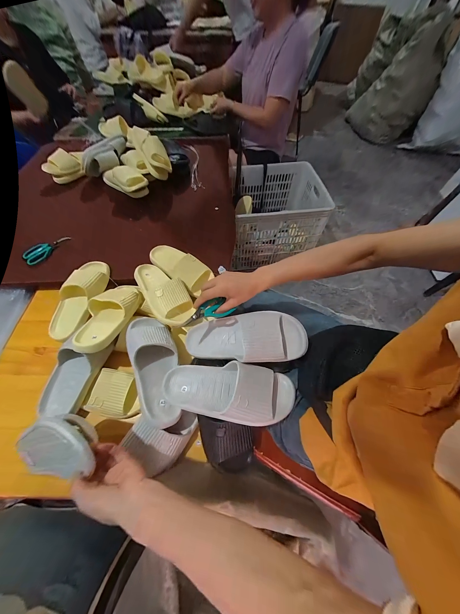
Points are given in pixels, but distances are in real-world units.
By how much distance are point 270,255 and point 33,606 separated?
1341mm

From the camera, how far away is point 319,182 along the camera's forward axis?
3.847 ft

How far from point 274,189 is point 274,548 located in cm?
163.1

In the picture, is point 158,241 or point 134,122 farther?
point 134,122

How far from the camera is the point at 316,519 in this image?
503 mm

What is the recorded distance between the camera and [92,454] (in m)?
0.302

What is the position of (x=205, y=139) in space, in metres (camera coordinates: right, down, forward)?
(-0.140, -0.952, 1.136)

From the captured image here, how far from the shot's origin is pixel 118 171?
33.60 inches

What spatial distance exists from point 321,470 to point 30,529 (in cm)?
46.8

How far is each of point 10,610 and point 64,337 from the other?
0.490 meters

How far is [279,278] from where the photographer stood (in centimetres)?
41.0

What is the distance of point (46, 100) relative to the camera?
4.292 feet

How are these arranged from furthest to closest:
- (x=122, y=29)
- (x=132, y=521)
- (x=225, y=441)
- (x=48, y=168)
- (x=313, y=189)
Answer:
(x=122, y=29) > (x=313, y=189) > (x=48, y=168) > (x=225, y=441) > (x=132, y=521)

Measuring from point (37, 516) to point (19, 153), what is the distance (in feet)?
7.526

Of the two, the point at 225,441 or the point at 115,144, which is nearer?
the point at 225,441

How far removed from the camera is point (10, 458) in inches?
17.99

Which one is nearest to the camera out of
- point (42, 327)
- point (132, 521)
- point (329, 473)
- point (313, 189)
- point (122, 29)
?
point (132, 521)

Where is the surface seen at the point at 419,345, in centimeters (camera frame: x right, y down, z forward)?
(22.3, 4.5, 23.5)

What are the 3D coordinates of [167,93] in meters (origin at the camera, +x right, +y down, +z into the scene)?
(-0.390, -1.327, 1.242)

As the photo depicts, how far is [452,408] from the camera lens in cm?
16.3

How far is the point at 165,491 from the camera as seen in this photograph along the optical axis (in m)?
0.266

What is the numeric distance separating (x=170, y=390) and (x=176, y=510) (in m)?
0.197
